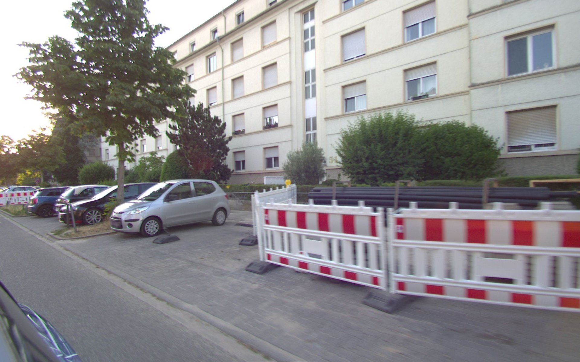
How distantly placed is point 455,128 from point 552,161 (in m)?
3.71

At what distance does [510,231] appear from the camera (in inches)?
119

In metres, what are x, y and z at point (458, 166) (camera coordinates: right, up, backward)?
(6.05, 0.46, -10.54)

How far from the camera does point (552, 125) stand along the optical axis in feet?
37.6

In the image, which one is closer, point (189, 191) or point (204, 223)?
point (204, 223)

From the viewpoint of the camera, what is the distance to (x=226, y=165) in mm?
25978

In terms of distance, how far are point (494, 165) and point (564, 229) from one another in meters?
9.68

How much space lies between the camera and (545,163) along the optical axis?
11469 mm

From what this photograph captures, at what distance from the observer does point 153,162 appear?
91.2 feet

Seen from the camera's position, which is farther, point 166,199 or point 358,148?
point 358,148

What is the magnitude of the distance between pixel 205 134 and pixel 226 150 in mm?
1887

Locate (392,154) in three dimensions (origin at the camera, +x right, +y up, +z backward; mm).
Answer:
(3725, 862, -10449)

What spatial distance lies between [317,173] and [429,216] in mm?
10257

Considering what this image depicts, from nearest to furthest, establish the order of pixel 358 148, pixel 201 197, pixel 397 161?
1. pixel 201 197
2. pixel 397 161
3. pixel 358 148

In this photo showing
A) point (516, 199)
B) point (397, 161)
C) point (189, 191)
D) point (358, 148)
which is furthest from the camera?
point (358, 148)

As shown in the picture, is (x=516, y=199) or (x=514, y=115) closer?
(x=516, y=199)

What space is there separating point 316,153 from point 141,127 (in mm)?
7267

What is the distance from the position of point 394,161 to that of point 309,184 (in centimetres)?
440

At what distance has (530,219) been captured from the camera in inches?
116

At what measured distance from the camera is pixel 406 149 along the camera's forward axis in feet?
34.7

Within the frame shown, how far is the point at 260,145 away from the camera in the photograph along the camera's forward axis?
23017 millimetres

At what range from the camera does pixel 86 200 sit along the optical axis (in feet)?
39.8

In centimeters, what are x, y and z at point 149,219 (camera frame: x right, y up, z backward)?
(-374, -105, -829)
